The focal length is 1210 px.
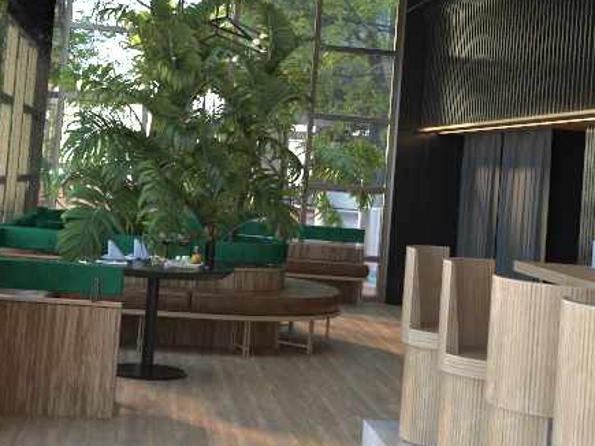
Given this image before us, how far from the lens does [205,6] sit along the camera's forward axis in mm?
11039

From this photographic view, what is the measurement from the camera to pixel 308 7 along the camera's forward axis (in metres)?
14.2

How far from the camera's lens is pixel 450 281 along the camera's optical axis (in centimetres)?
541

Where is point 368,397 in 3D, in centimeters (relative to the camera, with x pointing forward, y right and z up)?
(822, 47, -115)

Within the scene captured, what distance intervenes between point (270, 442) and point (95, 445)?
0.96 meters

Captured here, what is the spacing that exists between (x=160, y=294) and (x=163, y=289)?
0.15 m

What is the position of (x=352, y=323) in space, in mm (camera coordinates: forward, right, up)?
(12160, 540, -981)

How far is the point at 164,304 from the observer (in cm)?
932

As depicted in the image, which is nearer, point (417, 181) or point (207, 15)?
point (207, 15)

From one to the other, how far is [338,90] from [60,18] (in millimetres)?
4724

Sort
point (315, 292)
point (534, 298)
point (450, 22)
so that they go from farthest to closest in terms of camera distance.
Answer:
point (450, 22)
point (315, 292)
point (534, 298)

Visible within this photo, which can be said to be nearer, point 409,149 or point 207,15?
point 207,15

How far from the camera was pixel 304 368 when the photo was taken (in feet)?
30.1

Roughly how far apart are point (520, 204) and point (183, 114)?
3.38 meters

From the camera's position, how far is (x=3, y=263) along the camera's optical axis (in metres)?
6.84

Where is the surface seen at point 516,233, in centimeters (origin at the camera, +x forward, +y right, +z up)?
(1179, 211, -9)

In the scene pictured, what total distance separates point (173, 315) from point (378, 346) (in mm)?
2143

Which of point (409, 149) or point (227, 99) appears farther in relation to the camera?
point (409, 149)

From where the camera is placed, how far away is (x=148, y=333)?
8.40m

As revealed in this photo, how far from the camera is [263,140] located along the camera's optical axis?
34.8ft

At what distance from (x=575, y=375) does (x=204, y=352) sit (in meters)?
5.97

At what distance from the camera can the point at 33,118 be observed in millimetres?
9718

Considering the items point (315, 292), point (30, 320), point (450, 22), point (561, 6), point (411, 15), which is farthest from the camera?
point (411, 15)
